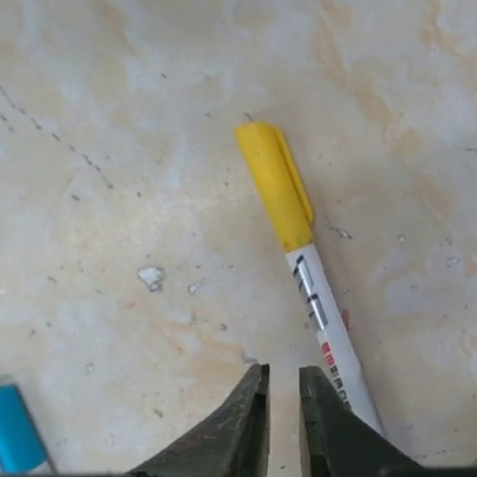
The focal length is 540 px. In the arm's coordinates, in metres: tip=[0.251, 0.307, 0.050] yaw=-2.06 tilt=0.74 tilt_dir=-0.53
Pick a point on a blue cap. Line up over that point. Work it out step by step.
Blue cap: pixel (3, 413)
Going straight down, the gripper lands at: (283, 344)
Gap right in the picture ≈ -0.095 m
Gap up in the picture ≈ -0.023 m
Picture right, in the arm's axes = (cos(yaw), sin(yaw)) = (cos(-2.06), sin(-2.06)) = (-0.470, -0.883)
Picture up, in the arm's axes = (-sin(yaw), cos(yaw)) = (0.883, -0.470)
Move = gap right × picture right + gap up × picture up = -0.095 × (-0.470, -0.883) + (-0.023) × (0.883, -0.470) = (0.024, 0.095) m
New position = tip + move = (0.251, 0.307) + (0.024, 0.095) = (0.275, 0.402) m
Length of the move = √(0.024² + 0.095²) = 0.098 m
Lined up before the move (within 0.02 m)? 0.098 ≥ 0.02, so no
